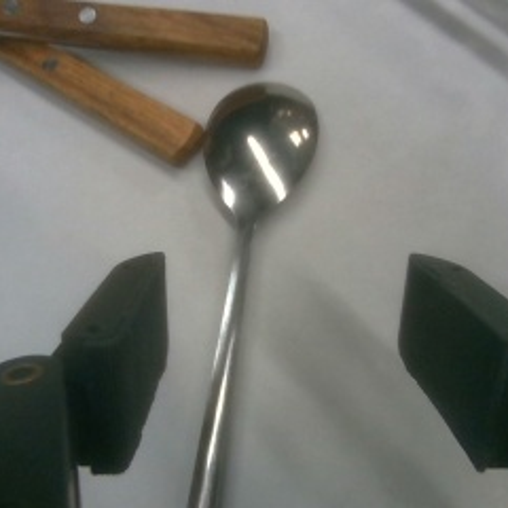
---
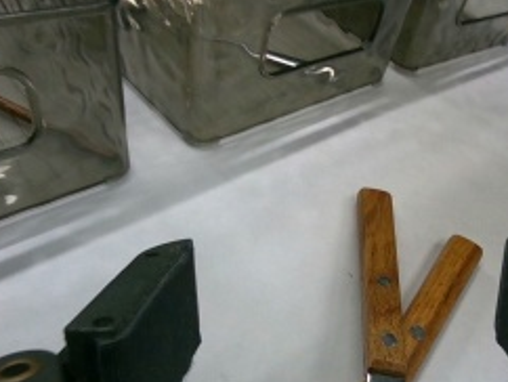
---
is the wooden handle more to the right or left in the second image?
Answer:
Right.
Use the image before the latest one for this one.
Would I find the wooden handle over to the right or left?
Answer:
Left.
